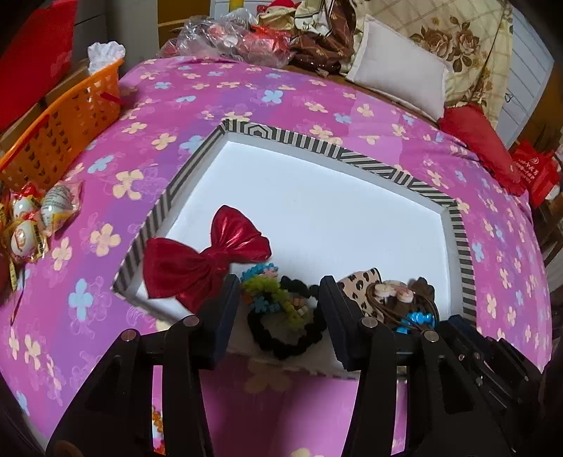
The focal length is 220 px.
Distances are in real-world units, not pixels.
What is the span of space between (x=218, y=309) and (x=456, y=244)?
0.28 metres

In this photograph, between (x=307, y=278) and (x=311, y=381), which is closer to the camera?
(x=311, y=381)

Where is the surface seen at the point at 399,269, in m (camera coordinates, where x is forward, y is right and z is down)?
(0.200, 0.127, 0.042)

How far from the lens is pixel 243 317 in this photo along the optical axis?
0.16m

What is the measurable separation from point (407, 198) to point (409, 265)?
0.10m

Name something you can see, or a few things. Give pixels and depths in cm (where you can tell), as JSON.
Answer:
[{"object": "red bow", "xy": [204, 260], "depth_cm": 15.5}, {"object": "white pillow", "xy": [398, 67], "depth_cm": 52.1}, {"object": "orange basket", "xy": [60, 130]}, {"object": "red cushion", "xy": [479, 141]}, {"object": "black scrunchie", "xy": [280, 346], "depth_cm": 14.3}]

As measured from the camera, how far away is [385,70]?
1.757 feet

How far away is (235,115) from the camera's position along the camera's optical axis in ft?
1.01

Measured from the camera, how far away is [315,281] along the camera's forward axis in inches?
7.24

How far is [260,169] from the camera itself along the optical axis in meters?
0.24

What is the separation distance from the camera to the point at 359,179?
255 mm

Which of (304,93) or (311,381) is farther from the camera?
(304,93)

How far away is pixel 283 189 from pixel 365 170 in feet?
0.34

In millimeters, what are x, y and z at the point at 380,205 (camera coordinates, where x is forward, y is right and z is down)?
(240, 123, -30)

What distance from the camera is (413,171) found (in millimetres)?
301

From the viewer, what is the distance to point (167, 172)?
22.3 centimetres

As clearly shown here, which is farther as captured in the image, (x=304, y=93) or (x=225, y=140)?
(x=304, y=93)

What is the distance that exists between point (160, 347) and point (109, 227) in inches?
7.26
